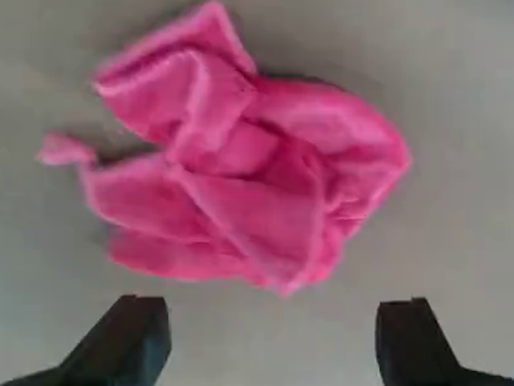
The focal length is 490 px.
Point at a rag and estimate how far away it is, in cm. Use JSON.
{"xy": [243, 175], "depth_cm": 22.9}
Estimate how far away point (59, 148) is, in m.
0.234
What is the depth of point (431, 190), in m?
0.276
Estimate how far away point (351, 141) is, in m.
0.245
